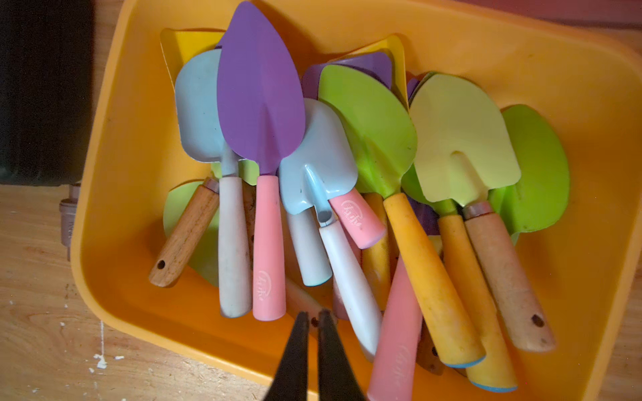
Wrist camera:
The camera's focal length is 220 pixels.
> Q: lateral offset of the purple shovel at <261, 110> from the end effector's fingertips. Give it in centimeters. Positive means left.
3.9
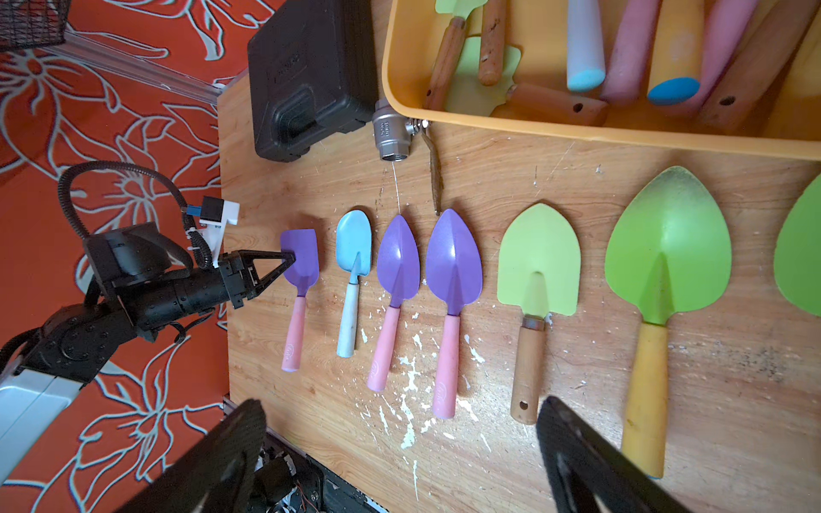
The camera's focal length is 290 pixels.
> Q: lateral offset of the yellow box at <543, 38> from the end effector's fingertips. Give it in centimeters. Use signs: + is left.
-12.9
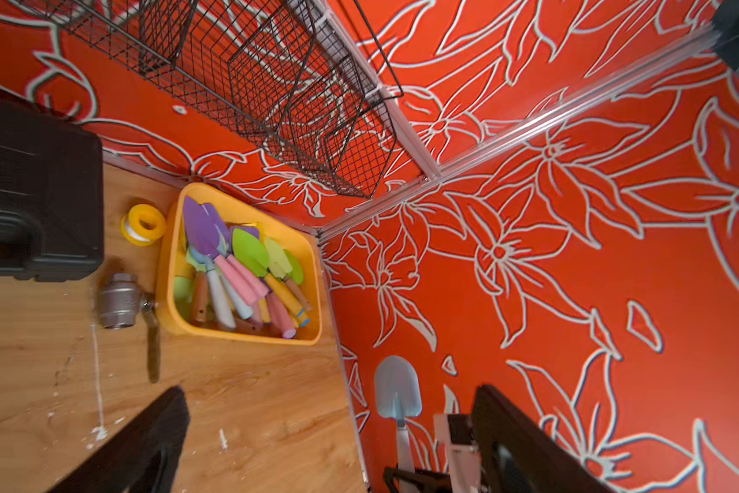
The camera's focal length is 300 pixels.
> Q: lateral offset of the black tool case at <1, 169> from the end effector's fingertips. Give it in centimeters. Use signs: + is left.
34.9
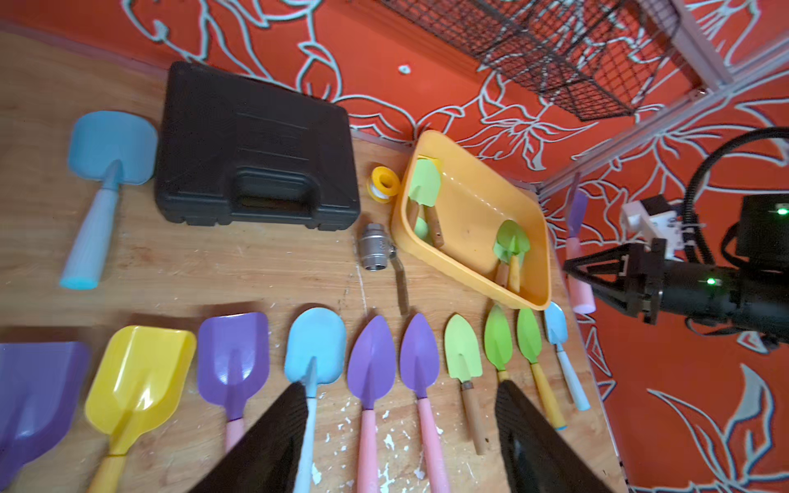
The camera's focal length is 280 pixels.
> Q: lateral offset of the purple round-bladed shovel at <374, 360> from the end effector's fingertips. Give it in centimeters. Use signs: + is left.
3.5
